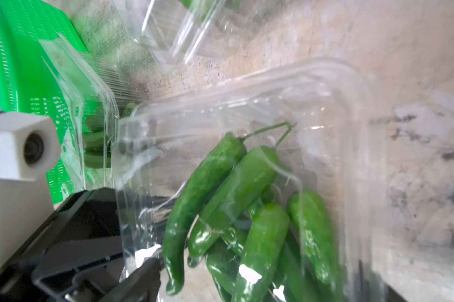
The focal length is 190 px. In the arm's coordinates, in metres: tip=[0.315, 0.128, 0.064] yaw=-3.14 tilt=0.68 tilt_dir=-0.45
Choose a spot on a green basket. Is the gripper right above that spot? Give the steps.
Green basket: at (29, 87)
Spot straight below the gripper: (297, 224)
Offset right in the image ~ -0.312 m
Offset up in the image ~ 0.105 m
Image right, in the arm's axes = (cos(yaw), sin(yaw)) = (cos(-3.14), sin(-3.14)) = (-1.000, -0.002)
Image up, in the arm's axes = (-sin(yaw), cos(yaw)) = (0.002, -1.000)
Move = offset right * image right + offset up * image up = -0.312 * (-1.000, -0.002) + 0.105 * (0.002, -1.000) = (0.312, -0.104) m
Target = tip + move = (0.315, 0.128) + (0.312, -0.104) = (0.627, 0.024) m
Distance to move = sqrt(0.312**2 + (-0.104)**2) = 0.329 m
Lined up (within 0.02 m)? 0.329 >= 0.02, so no
